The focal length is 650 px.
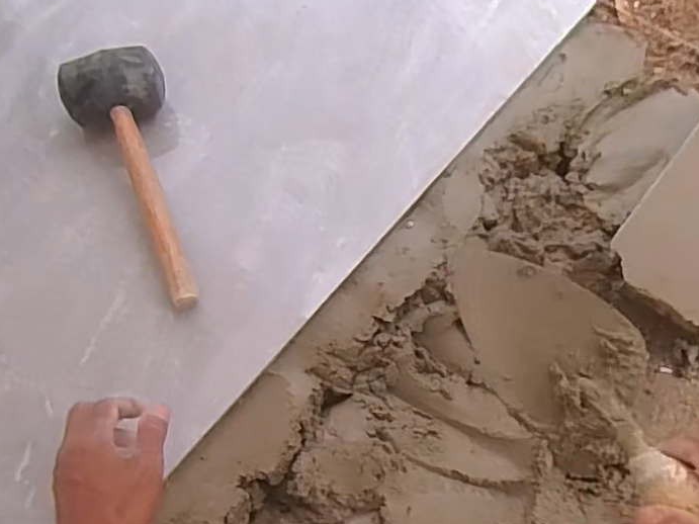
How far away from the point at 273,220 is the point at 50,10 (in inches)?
16.18

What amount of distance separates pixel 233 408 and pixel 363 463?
13.2 centimetres

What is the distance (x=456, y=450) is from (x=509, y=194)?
27.8 centimetres

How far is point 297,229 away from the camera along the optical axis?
0.671m

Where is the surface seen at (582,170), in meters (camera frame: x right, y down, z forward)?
(0.254, -0.097, 0.736)

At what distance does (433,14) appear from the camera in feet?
2.684

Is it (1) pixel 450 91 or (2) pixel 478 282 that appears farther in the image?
(1) pixel 450 91

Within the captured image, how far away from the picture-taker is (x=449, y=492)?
1.934ft

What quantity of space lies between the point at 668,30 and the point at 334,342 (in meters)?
0.819

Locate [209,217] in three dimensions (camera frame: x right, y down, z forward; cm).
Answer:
(-14.4, -4.4, 66.7)

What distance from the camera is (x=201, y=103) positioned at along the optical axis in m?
0.750

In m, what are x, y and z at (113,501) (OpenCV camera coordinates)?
(-0.166, 0.168, 0.432)

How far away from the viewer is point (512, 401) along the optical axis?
0.429 m

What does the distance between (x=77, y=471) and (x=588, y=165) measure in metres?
0.599

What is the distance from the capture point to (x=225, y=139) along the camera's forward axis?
72.4cm

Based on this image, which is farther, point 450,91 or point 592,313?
point 450,91

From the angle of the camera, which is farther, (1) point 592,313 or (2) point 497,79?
(2) point 497,79

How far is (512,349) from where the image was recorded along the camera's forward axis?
1.422 ft

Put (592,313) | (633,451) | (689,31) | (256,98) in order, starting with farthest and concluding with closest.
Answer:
(689,31) > (256,98) > (592,313) > (633,451)

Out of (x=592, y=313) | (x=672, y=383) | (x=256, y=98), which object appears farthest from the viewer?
(x=256, y=98)

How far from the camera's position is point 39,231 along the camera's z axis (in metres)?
0.662

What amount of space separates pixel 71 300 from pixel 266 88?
32.4 cm

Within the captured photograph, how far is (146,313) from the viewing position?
622 mm
